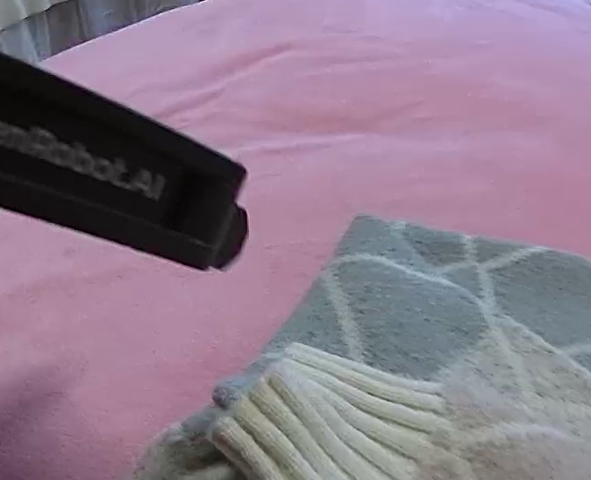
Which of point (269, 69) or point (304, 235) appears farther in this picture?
point (269, 69)

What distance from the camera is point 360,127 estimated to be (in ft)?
1.39

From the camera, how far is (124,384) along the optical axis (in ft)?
0.78

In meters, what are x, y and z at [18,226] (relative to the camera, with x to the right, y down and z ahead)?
(-0.179, -0.020, 0.326)

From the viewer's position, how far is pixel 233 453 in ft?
0.58

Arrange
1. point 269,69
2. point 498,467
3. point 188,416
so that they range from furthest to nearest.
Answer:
point 269,69
point 188,416
point 498,467

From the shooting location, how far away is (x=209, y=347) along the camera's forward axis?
25.3cm

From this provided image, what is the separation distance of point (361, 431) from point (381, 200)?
0.615 ft

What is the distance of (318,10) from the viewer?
66.3 cm

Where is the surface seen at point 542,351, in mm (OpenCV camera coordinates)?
(114, 48, 231)

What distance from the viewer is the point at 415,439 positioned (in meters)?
0.19

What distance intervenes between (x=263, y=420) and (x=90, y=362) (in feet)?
0.36

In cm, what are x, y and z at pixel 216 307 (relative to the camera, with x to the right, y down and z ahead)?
(-4.0, 3.3, 27.4)

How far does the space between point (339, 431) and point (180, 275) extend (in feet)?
0.47

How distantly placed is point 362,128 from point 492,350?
0.24 metres

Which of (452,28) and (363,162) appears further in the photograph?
(452,28)

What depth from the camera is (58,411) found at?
0.22m

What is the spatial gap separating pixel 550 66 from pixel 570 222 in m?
0.33

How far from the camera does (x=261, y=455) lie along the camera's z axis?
0.572 ft

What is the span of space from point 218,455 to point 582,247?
256 millimetres

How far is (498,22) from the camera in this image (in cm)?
70.0

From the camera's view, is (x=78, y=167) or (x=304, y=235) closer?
(x=78, y=167)

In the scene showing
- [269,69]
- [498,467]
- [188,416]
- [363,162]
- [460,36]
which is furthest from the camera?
[460,36]
